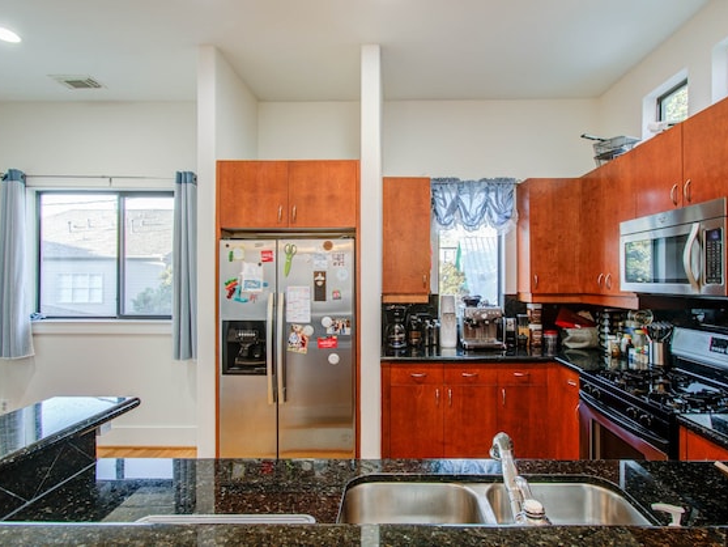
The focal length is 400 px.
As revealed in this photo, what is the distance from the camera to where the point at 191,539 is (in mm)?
610

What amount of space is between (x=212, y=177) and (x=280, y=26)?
42.0 inches

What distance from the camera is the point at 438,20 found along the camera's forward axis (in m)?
2.43

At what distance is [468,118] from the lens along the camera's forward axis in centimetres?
351

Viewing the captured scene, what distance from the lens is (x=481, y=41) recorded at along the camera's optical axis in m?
2.63

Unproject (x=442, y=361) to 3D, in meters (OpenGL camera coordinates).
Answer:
(0.54, -0.61, -2.75)

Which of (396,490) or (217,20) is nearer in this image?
(396,490)

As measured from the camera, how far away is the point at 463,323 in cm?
314

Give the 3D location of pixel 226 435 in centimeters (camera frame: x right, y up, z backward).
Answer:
(-93, -110, -277)

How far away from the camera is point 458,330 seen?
332 centimetres

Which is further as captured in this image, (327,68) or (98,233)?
(98,233)

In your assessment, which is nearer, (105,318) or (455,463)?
(455,463)

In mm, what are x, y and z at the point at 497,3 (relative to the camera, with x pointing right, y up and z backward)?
(765, 1542, -2266)

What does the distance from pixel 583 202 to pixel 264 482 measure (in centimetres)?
294

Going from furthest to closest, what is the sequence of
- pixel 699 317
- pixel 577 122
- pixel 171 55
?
pixel 577 122, pixel 171 55, pixel 699 317

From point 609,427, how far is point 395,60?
2702mm

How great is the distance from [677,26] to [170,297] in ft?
14.2

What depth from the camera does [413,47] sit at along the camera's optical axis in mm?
2729

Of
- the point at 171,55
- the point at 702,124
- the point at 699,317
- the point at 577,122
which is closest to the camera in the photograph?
the point at 702,124

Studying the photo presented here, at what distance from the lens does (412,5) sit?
2302 mm

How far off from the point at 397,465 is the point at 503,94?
3256mm

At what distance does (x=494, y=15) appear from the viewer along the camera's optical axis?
2368mm

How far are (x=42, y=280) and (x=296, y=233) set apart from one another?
261cm
